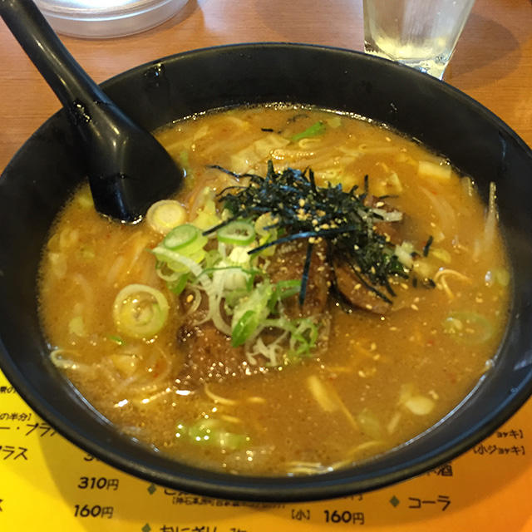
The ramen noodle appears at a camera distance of 276 mm.
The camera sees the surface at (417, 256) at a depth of 307 mm.
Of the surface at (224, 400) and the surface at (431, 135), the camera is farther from the surface at (431, 135).
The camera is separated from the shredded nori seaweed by 289 mm.
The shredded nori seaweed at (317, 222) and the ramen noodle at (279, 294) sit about 33 mm from each other.
